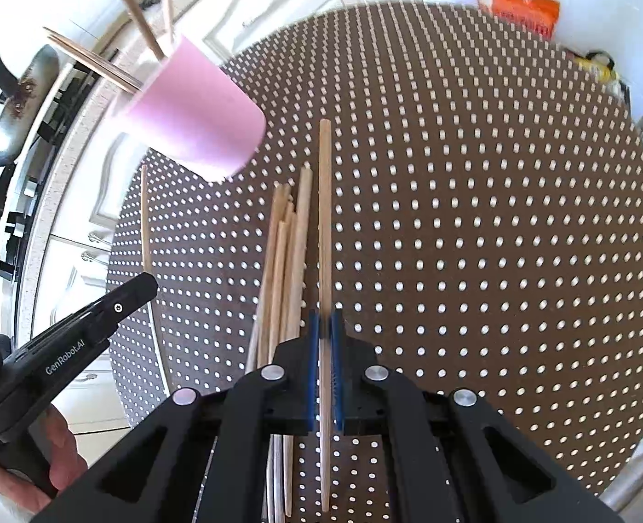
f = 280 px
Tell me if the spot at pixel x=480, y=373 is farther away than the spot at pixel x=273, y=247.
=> no
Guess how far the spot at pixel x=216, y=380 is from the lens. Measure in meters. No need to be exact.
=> 0.19 meters
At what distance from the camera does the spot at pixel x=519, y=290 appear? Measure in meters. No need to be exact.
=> 0.12 meters
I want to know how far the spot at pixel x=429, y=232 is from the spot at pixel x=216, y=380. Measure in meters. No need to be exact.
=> 0.18 meters
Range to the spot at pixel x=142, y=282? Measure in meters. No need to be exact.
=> 0.16 meters
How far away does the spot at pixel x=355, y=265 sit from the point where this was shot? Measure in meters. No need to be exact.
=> 0.17 meters
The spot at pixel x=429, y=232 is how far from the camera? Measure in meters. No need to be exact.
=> 0.15 meters
